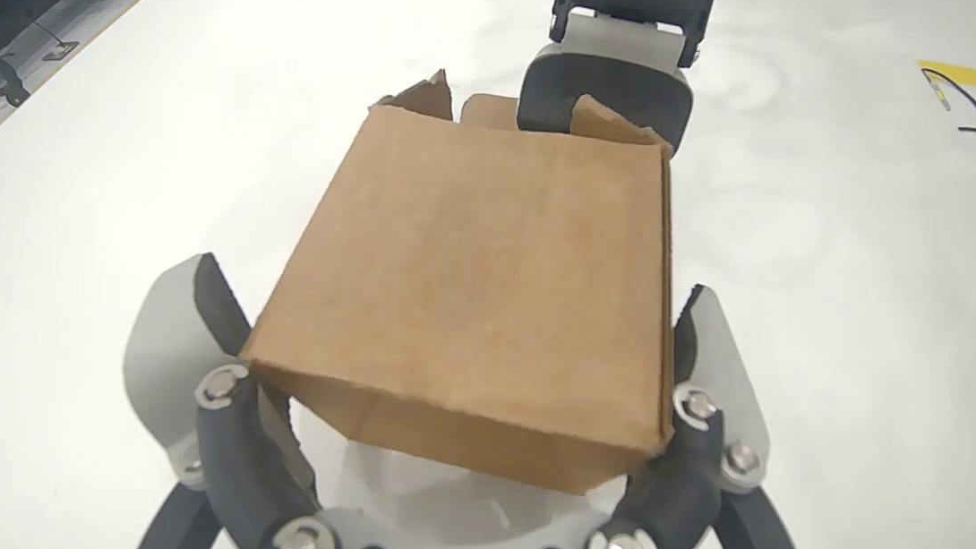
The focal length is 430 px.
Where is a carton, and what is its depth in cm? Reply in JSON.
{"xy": [476, 271], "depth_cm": 8.7}
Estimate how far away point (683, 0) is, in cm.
13.3
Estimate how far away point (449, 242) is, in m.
0.092
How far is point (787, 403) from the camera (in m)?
0.149
